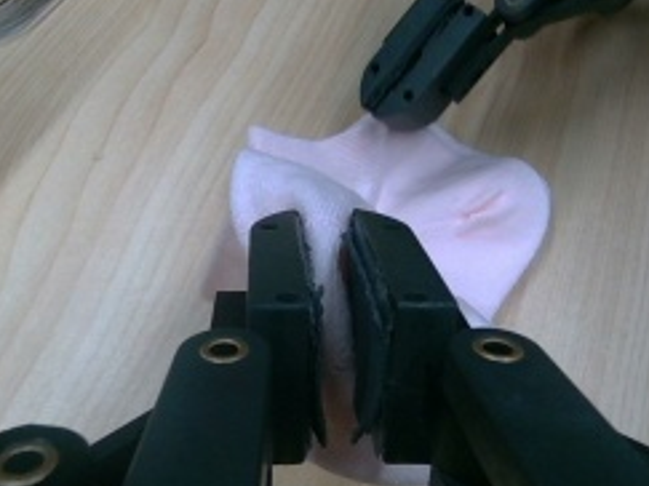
Work out which of the spot at pixel <329, 92> and the sock seen at <466, 196> is closer to the camera.

the sock seen at <466, 196>

Could you figure out which of the spot at pixel <484, 316> and the spot at pixel <434, 303> is farther away?

the spot at pixel <484, 316>

Estimate how far from the lens the spot at pixel <580, 340> is. No need to be exact.

~177mm

What's the range from the camera to the spot at pixel <134, 217>? No need to be exact.

~191mm

distance from the spot at pixel <134, 217> to the sock seen at <466, 196>? No need to be exact.

~109mm

How far apart, point to point, are the spot at pixel <329, 92> and the spot at pixel <604, 284>? No need to be exact.

~119mm

What is the depth value of the spot at pixel <495, 369>? No need to be exact.

~70mm

Depth reading at the spot at pixel <604, 284>? No need to be exact.

~188mm

